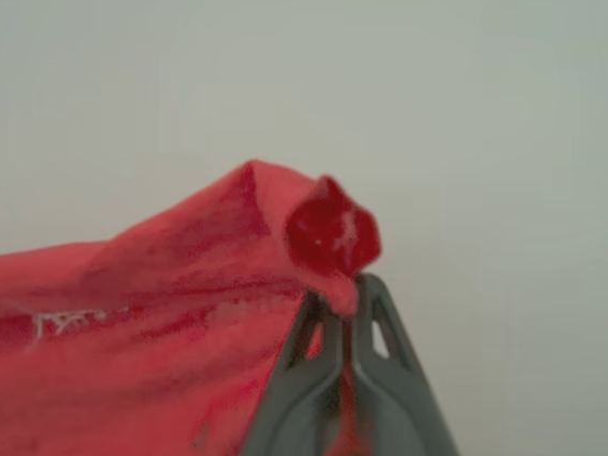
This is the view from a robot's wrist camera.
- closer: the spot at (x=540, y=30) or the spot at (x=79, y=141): The spot at (x=540, y=30).
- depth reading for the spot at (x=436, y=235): 25 cm.
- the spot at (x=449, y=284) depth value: 26 cm.
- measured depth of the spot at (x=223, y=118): 26 cm.
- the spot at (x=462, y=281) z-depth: 26 cm.
